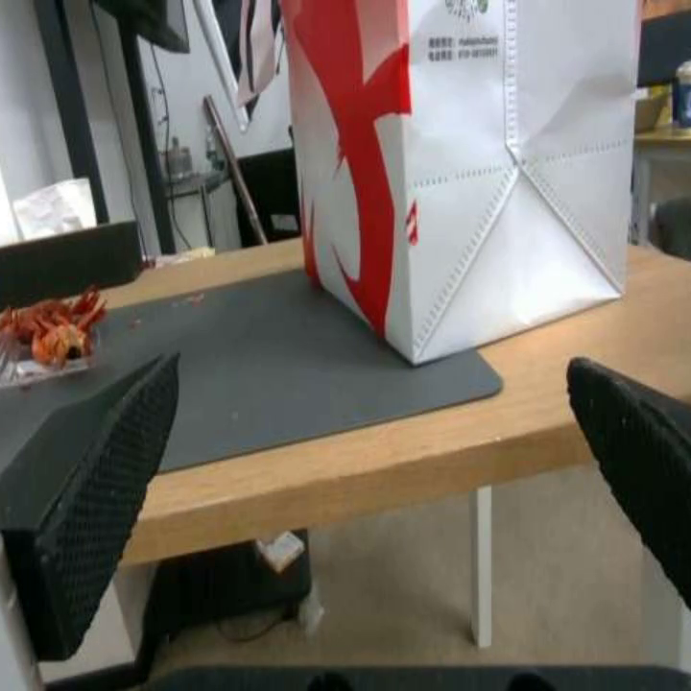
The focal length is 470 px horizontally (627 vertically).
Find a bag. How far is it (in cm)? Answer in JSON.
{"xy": [463, 128], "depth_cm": 30.4}
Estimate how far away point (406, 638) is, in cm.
111.1
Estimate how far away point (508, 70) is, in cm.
30.6
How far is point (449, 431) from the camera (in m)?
0.247
